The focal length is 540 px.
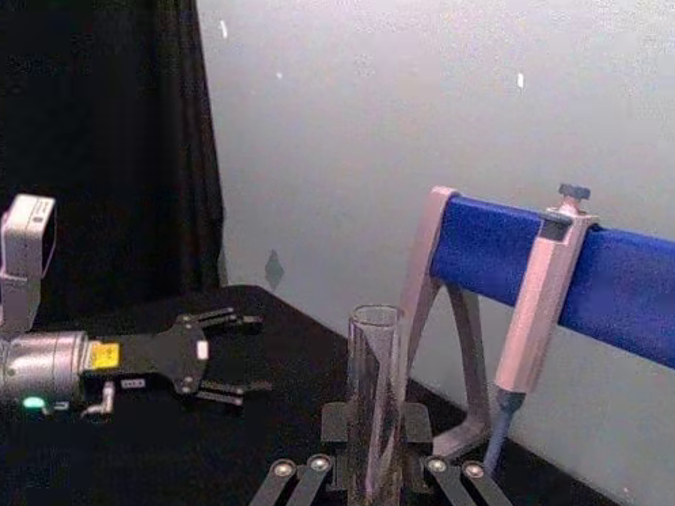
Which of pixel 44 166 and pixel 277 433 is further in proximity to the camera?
pixel 44 166

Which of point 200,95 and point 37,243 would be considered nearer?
point 37,243

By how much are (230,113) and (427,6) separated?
497mm

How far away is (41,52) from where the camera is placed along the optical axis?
87.0cm

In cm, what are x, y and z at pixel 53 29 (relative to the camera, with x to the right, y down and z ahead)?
(-46.1, -36.5, 87.1)

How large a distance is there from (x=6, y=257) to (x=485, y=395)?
1.428ft

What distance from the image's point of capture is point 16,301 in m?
0.37

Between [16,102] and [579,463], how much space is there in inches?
37.04

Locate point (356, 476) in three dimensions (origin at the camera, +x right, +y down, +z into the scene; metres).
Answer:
(0.005, 0.060, 0.143)

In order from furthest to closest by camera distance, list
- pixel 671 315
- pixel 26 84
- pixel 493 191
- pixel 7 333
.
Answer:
pixel 26 84 → pixel 493 191 → pixel 7 333 → pixel 671 315

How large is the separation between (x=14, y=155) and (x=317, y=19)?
1.817ft

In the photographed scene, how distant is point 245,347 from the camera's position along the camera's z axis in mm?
756

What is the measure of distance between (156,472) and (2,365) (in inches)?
7.14

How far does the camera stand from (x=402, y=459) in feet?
0.47

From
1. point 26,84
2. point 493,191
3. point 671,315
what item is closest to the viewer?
point 671,315

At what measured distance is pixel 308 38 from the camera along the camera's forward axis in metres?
0.72

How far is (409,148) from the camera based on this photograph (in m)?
0.61

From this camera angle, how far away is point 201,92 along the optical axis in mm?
999

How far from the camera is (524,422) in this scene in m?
0.54

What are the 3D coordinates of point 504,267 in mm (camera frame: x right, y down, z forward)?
(120, 11, 382)

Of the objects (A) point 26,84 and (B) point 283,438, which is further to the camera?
(A) point 26,84

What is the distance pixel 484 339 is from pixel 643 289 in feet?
0.88

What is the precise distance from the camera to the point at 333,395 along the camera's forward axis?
25.06 inches
